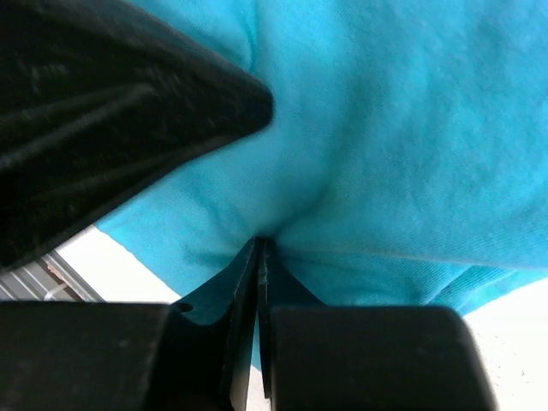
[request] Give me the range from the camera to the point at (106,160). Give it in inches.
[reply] Close to 3.1 inches.
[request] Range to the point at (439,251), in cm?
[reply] Approximately 10.5 centimetres.
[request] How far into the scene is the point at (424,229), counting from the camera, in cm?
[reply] Its depth is about 10.4 centimetres.
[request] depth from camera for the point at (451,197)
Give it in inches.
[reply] It's roughly 3.9 inches from the lens.
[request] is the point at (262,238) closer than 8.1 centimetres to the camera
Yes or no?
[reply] No
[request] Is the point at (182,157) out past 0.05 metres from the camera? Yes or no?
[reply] Yes
